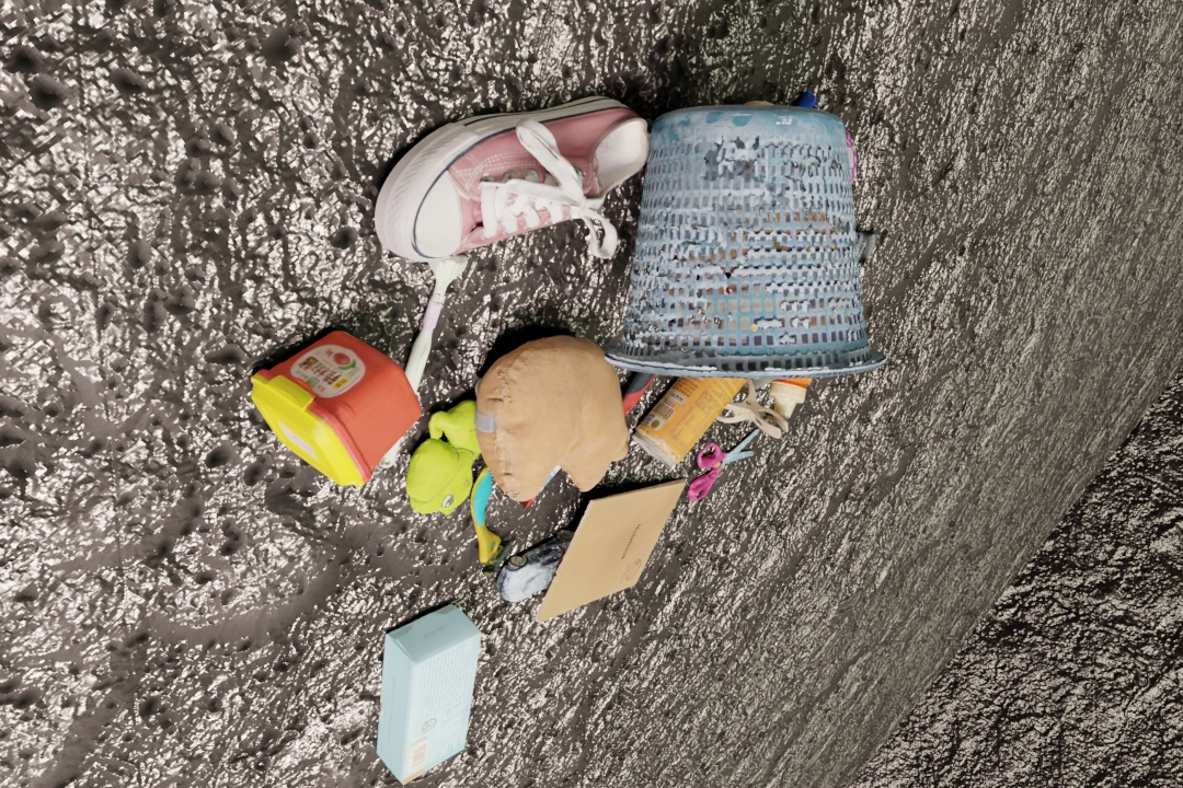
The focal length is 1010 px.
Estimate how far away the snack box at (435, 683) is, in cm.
97.6
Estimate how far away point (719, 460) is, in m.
1.221
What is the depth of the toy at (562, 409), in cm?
89.4
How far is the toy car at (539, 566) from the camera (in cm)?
103.5
